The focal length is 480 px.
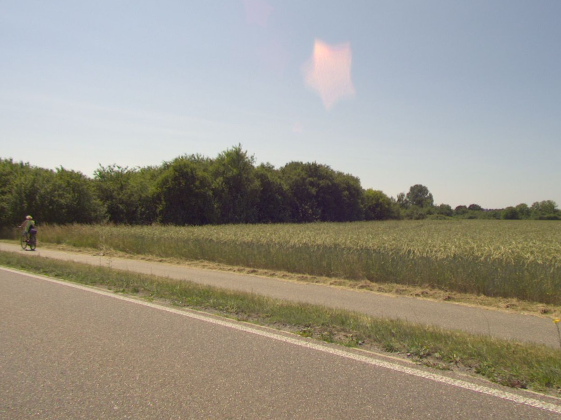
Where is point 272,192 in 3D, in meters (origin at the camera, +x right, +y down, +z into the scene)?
(-0.70, -1.71, 46.90)

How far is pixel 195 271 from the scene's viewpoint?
1607cm

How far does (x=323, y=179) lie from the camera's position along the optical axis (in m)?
52.9

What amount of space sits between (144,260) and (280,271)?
6847 mm

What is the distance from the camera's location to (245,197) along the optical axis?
4437 cm

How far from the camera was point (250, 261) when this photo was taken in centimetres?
1703

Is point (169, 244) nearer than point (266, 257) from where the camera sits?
No

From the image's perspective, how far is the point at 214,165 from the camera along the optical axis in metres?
46.5

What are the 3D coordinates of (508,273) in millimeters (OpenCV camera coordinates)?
(5254, 1435, 10636)

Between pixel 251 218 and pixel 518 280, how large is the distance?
1349 inches

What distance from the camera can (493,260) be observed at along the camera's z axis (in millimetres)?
10983

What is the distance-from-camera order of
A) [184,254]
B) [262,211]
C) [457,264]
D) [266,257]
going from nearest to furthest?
[457,264], [266,257], [184,254], [262,211]

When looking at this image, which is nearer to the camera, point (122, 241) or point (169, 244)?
point (169, 244)

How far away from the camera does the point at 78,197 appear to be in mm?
35812

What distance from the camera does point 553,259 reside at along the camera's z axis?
32.8 feet

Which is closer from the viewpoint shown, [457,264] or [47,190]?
[457,264]

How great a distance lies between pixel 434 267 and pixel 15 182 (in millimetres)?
33202

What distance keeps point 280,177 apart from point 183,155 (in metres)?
11.4

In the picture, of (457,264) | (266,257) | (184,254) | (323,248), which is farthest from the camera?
(184,254)

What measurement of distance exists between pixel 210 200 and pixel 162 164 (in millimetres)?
12841

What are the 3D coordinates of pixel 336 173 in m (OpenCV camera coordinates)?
(6.95, -4.37, 58.11)

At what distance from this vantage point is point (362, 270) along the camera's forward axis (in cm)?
1343

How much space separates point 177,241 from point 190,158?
34.5 m
